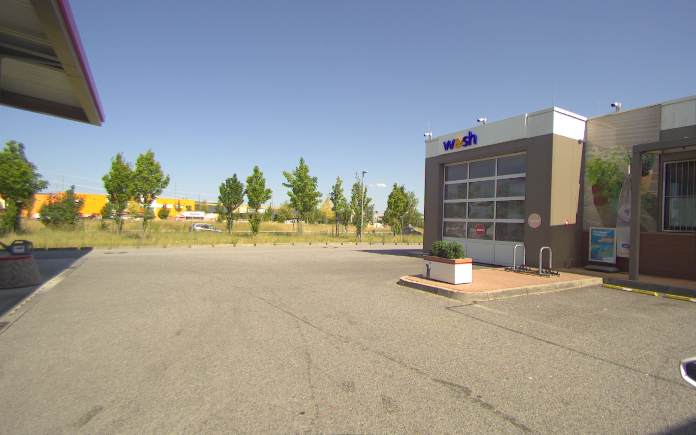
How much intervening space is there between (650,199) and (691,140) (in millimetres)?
2242

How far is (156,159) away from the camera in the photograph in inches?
859

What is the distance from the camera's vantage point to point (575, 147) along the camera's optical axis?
10805mm

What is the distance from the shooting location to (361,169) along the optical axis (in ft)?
86.7

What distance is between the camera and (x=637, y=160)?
9.65 m

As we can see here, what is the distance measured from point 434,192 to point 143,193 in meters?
17.3

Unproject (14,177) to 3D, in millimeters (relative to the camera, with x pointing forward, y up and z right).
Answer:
(20290, 2332, -19121)

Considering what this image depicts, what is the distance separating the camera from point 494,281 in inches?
285

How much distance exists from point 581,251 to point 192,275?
434 inches

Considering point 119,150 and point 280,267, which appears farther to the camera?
point 119,150

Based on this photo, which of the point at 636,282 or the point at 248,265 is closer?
the point at 636,282

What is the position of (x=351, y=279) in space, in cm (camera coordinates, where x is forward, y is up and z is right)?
(819, -132, 3)

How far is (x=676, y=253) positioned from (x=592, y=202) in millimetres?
2331

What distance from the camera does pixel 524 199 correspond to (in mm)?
10631

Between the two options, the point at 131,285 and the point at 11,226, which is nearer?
the point at 131,285

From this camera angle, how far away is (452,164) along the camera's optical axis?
1516cm

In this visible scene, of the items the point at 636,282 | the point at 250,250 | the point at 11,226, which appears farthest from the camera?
the point at 11,226

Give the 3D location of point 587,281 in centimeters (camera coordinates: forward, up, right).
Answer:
(830, -137, 550)

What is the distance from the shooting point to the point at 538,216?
10.3 metres

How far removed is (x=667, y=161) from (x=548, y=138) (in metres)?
2.79

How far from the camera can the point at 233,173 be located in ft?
104

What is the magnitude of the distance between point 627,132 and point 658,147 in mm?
1944

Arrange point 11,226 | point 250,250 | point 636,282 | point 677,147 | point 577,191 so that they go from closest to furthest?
point 636,282 < point 677,147 < point 577,191 < point 250,250 < point 11,226
